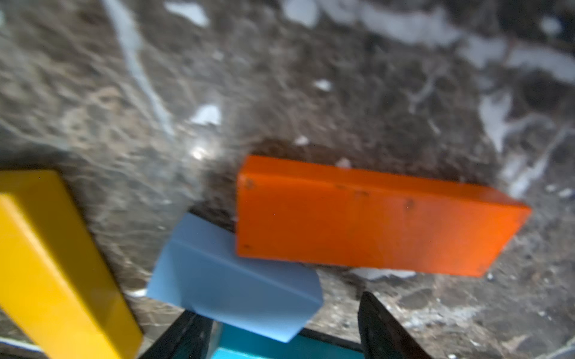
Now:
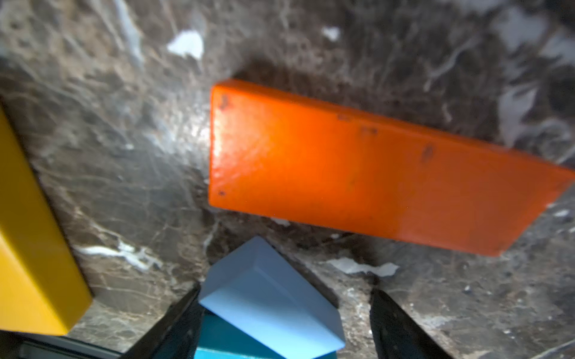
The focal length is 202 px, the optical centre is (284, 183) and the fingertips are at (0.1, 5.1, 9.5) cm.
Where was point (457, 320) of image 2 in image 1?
[488, 309]
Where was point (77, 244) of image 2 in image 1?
[128, 289]
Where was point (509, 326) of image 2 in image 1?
[542, 308]
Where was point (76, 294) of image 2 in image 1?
[129, 333]
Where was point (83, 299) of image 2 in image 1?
[135, 337]
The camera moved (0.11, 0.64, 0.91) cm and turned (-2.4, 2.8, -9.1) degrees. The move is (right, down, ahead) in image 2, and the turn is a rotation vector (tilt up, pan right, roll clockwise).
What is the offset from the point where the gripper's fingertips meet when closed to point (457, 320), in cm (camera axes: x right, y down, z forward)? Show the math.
In image 1: (488, 309)
Lens distortion: small, but non-square pixels can throw off triangulation
Depth by eye ~ 10.4 cm
Right of the camera ~ 9.0 cm
Down from the camera ~ 6.6 cm
From the fingertips = (right, down, depth) - fingertips = (9.0, 6.6, 10.4) - (0.1, 5.1, 9.5) = (8.9, 1.5, 0.9) cm
Between the fingers? no
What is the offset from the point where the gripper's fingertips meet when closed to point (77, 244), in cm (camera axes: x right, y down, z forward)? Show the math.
In image 1: (128, 289)
Lens distortion: small
With the camera's turn undone = (128, 289) rotated by (2.4, -2.8, 9.1) degrees = (100, 255)
Disparity in x = 100 - 77 = 23 px
Pixels from centre = 100 - 284 = -184 px
Depth = (focal length * move right - pixels from centre * move ahead) / disparity = (202 * 0.11 - (-184) * 0.91) / 23 = (22.22 - (-167.44)) / 23 = 189.66 / 23 = 8.2 cm
Right of the camera ~ -8.5 cm
Down from the camera ~ 2.3 cm
From the fingertips = (right, down, depth) - fingertips = (-8.5, 2.3, 8.2) - (0.1, 5.1, 9.5) = (-8.6, -2.8, -1.3) cm
Between the fingers? no
